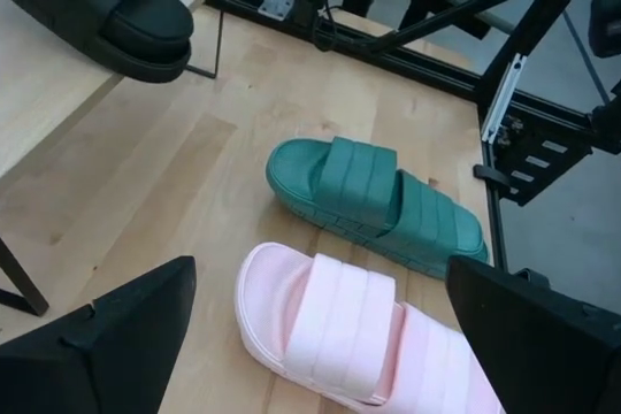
claw alignment to the pink slide at (x=346, y=328) (centimeters; count right and up as positive) = 3.0, -12.1
the pink slide at (x=346, y=328) forward offset from fingertips along the gripper's pointing direction (centimeters) = 13.3
